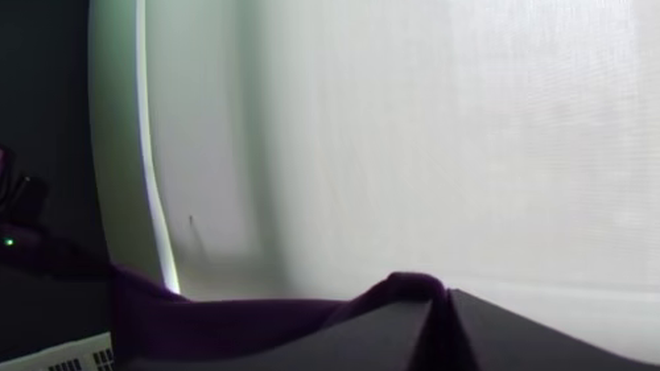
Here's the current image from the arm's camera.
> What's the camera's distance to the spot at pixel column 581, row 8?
45.1 centimetres
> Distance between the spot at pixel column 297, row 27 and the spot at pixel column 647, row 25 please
56.7 centimetres
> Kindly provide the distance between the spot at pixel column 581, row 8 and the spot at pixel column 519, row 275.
36.4 centimetres
